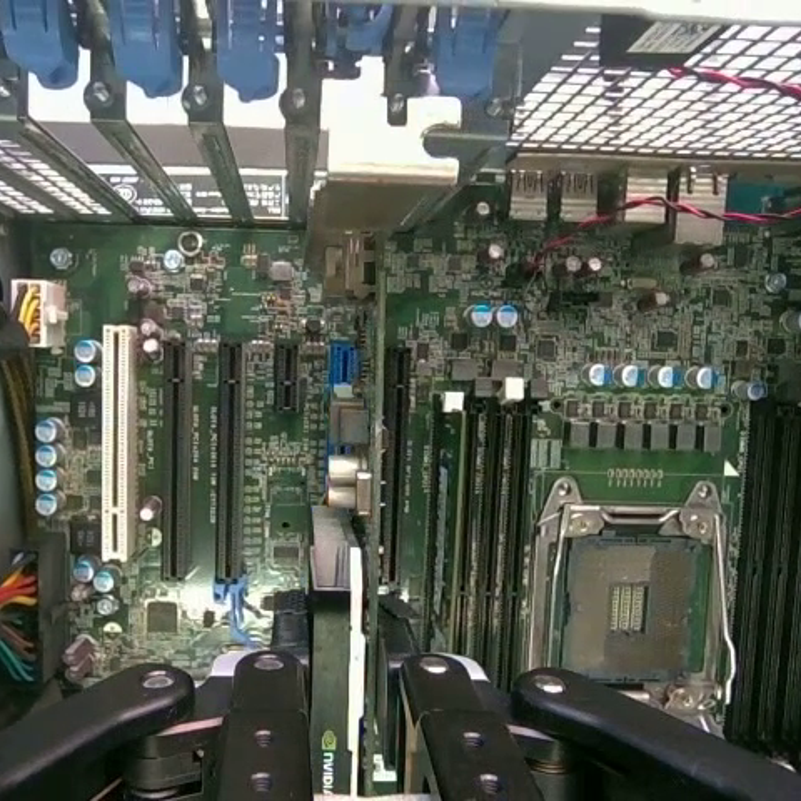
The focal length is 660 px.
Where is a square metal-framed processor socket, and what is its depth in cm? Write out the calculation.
Pixel: (629, 586)
Opposite edges: (531, 590), (724, 595)
Size in pixels = √((724 − 531)² + (595 − 590)²) = 193 px
Real size ≈ 7.8 cm
Depth = focal length × real size ÷ size in pixels = 660 × 7.8 ÷ 193 = 26.7 cm
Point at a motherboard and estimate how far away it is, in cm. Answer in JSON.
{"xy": [279, 334], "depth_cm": 24.7}
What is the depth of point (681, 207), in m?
0.184
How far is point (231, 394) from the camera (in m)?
0.245
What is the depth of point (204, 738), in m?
0.091
